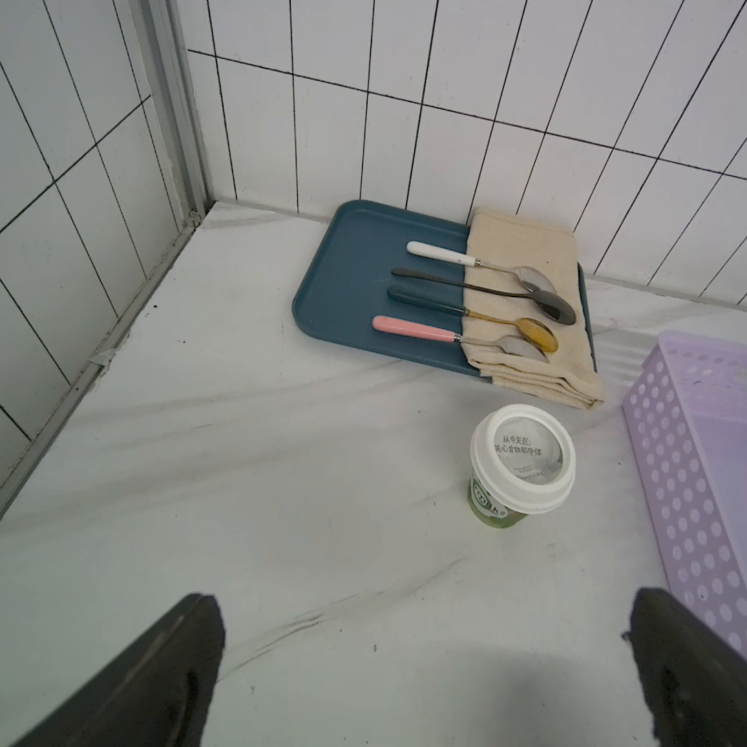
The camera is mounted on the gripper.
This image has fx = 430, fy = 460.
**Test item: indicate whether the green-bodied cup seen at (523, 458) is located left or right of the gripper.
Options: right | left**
right

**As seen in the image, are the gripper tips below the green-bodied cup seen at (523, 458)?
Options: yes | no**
yes

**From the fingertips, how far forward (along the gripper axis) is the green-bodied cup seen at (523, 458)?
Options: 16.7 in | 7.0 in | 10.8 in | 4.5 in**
7.0 in

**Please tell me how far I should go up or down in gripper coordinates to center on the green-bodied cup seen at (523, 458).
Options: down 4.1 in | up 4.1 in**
down 4.1 in

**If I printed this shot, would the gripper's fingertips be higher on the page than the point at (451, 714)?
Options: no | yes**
yes

